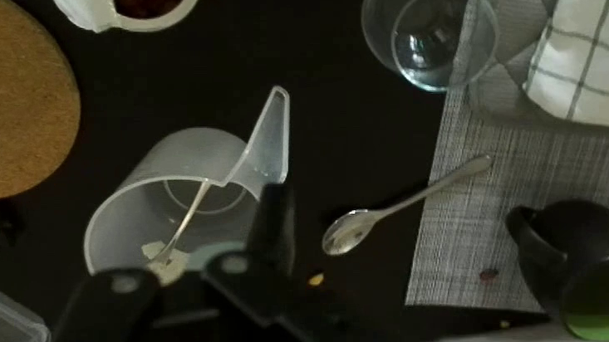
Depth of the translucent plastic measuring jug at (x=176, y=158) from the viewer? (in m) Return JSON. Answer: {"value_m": 0.449}
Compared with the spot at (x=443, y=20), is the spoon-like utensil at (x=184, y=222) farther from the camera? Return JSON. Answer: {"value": true}
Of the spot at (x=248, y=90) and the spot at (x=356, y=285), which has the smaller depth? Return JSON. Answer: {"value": "spot at (x=248, y=90)"}
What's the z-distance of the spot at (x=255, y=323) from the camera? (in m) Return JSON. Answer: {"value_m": 0.100}
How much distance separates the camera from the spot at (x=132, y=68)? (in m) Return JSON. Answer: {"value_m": 0.495}
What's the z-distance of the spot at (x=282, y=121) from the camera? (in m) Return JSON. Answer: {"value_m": 0.460}
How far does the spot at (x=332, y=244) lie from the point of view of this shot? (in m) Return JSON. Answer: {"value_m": 0.568}
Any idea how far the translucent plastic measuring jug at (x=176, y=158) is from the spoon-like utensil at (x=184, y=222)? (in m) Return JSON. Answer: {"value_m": 0.110}
